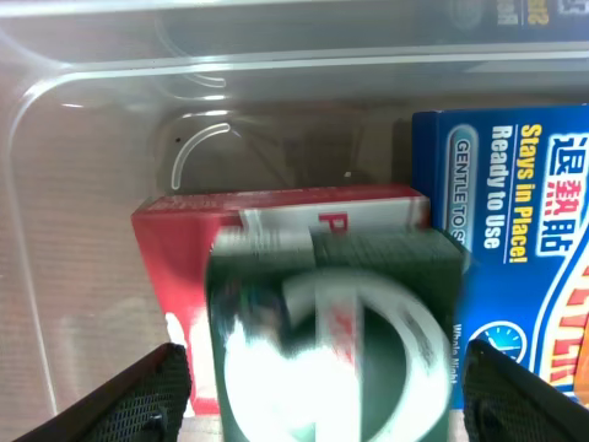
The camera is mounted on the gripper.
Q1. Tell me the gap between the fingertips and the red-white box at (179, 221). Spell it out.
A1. Five centimetres

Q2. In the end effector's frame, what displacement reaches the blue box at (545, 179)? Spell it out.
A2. Right seven centimetres; up three centimetres; forward four centimetres

